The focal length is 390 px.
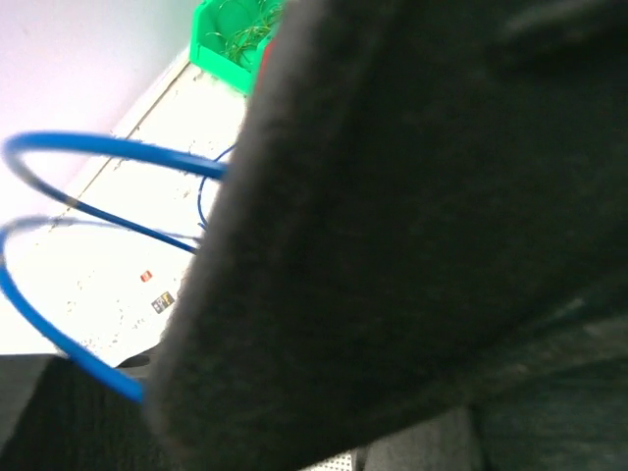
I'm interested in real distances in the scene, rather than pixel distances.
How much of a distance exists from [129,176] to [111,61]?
14.6 cm

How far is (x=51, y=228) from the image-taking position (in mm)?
509

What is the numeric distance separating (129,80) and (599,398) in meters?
0.614

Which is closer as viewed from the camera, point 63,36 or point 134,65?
point 63,36

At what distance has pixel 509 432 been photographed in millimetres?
31

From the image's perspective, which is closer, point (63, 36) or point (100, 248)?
point (63, 36)

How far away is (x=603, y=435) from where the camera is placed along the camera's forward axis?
29mm

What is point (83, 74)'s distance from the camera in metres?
0.464

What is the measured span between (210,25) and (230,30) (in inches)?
1.45

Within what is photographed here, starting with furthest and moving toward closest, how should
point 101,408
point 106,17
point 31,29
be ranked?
point 106,17 → point 31,29 → point 101,408

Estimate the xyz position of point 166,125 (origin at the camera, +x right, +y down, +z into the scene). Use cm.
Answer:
(-21.4, -16.3, 54.1)

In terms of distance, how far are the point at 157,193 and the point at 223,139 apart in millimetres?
113

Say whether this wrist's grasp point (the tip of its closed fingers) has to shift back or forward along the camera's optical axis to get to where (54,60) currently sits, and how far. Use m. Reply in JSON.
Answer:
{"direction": "forward", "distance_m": 0.278}

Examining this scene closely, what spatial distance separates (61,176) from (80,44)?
0.169 m

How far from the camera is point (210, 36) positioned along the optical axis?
52.7 centimetres

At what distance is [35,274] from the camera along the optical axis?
486 mm

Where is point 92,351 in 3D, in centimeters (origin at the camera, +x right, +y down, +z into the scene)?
(-26.1, 12.9, 44.2)

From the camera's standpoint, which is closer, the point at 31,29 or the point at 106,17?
the point at 31,29

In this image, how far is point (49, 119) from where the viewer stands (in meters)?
0.455

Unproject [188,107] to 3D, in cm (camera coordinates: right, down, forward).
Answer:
(-18.4, -19.0, 54.7)

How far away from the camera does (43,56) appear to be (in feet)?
1.363

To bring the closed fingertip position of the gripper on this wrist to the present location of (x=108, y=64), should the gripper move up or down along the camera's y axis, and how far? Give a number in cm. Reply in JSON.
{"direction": "up", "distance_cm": 24.3}

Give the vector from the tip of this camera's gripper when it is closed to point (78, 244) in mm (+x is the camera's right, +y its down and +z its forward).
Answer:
(-301, -13, 344)

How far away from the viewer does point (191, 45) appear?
52.2 centimetres

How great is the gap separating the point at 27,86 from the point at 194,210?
220 millimetres

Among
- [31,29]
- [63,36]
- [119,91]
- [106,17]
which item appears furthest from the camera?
[119,91]

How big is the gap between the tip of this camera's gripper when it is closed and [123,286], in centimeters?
39.2
